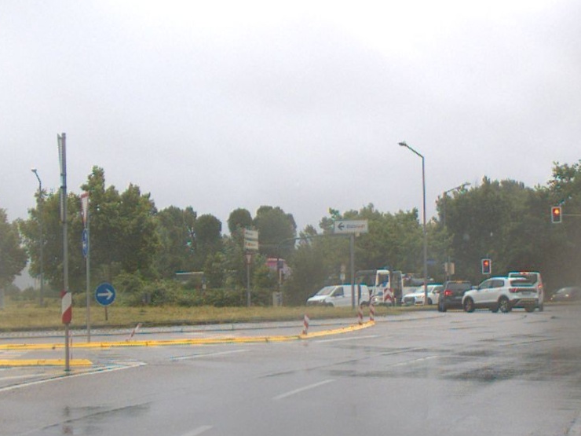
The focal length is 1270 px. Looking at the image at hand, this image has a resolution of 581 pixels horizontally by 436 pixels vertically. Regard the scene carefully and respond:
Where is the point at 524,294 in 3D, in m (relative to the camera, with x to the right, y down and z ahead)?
(10.84, 3.41, 58.68)

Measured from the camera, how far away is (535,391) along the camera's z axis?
16868mm

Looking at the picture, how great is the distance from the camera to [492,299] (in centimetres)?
5955

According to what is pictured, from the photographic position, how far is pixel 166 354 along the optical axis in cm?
2429

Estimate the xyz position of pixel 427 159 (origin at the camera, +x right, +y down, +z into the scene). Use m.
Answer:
(4.91, -1.99, 45.49)

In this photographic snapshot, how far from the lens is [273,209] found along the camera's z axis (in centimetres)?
4583

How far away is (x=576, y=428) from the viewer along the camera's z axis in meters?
13.1

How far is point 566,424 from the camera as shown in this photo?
13.6 metres

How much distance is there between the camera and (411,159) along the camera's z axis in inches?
1806

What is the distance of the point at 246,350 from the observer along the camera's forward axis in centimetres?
2531

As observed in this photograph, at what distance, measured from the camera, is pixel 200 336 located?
1221 inches
